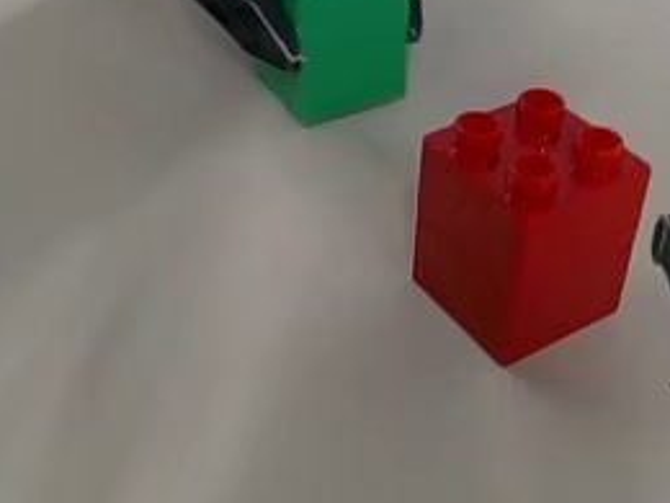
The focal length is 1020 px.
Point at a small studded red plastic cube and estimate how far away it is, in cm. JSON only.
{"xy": [529, 192], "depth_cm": 17.8}
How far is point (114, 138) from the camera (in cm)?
26.5
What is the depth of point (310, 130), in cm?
26.6
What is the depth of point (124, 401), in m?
0.20
